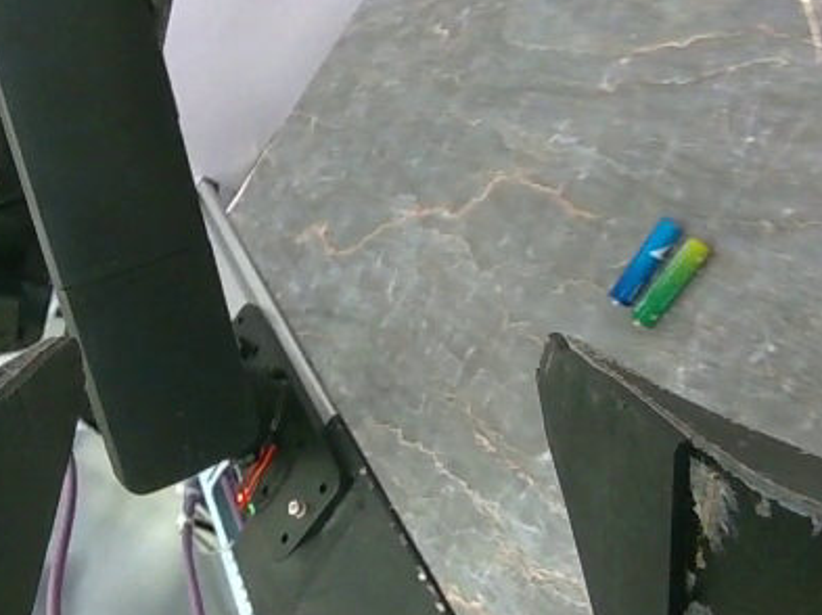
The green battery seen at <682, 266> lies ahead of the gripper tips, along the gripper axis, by 132 mm.
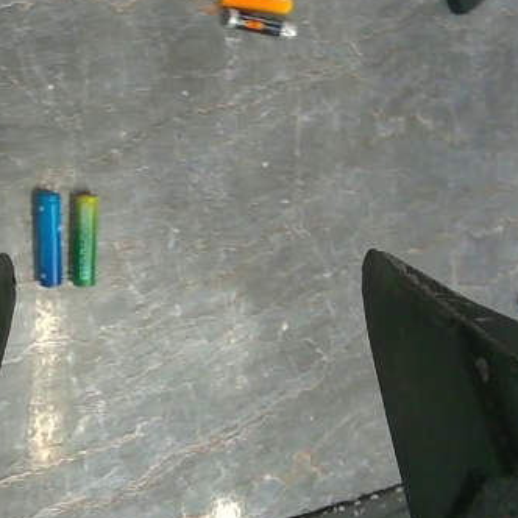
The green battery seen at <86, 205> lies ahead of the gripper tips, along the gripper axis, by 96 mm.
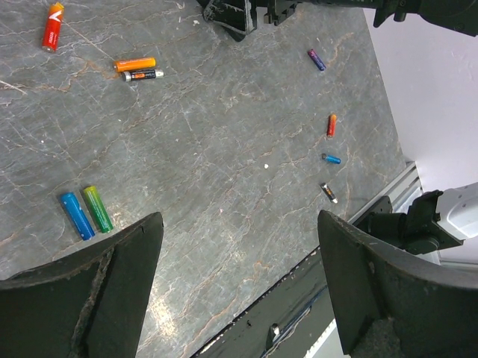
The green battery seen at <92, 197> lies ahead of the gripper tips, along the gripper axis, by 71 mm.
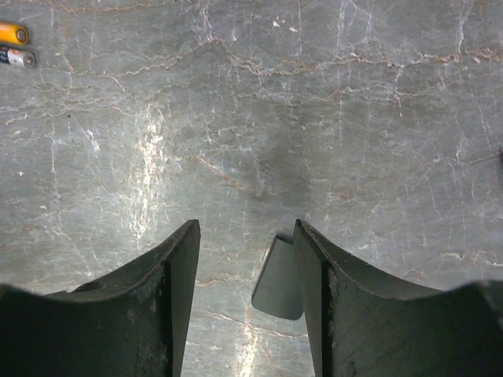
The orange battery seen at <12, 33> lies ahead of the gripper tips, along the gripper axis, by 100 mm.
